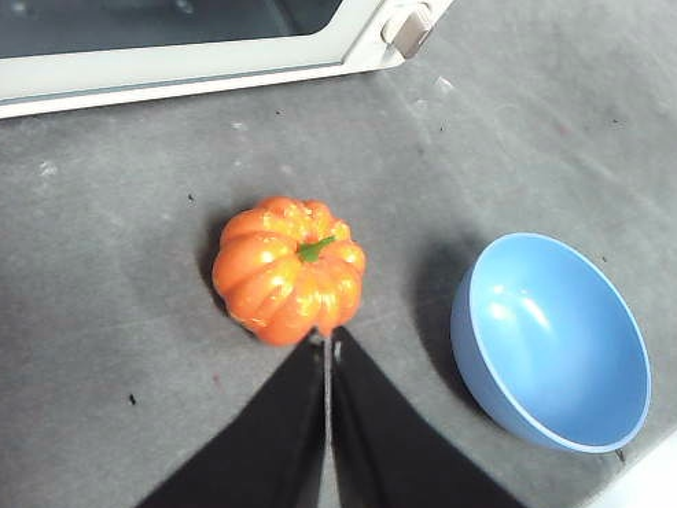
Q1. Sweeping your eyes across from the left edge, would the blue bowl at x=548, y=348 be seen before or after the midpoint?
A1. after

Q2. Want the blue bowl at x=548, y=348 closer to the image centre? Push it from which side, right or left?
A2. right

